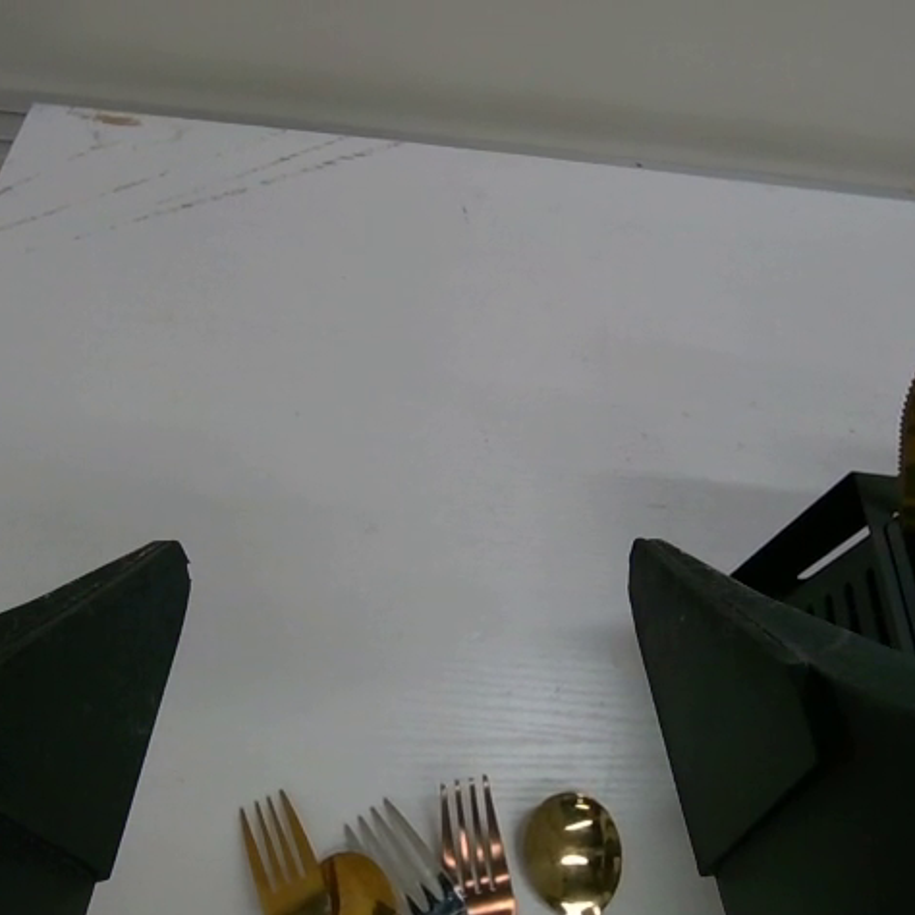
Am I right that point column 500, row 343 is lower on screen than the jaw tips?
no
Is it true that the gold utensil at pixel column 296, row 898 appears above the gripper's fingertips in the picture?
no
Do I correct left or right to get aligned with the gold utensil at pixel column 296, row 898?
left
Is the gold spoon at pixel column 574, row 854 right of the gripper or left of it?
right
